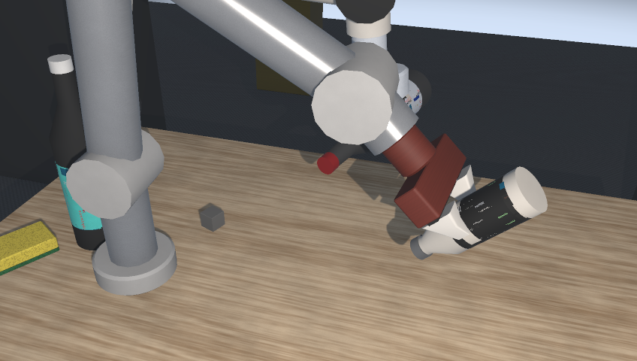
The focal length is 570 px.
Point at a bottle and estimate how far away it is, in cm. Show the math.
Location: (488, 213)
Edge pixels: (411, 249), (540, 185)
Apparent size = √((540 - 411)² + (249 - 185)²) = 144 px
Actual size ≈ 17.8 cm
Distance = focal length · actual size / apparent size = 570 · 17.8 / 144 = 70.5 cm
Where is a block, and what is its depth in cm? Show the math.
Location: (212, 218)
Edge pixels: (201, 225), (223, 211)
Apparent size = √((223 - 201)² + (225 - 211)²) = 26 px
Actual size ≈ 4.3 cm
Distance = focal length · actual size / apparent size = 570 · 4.3 / 26 = 94.3 cm
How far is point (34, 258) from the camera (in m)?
0.87
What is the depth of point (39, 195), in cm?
102.5
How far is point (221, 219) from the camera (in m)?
0.94
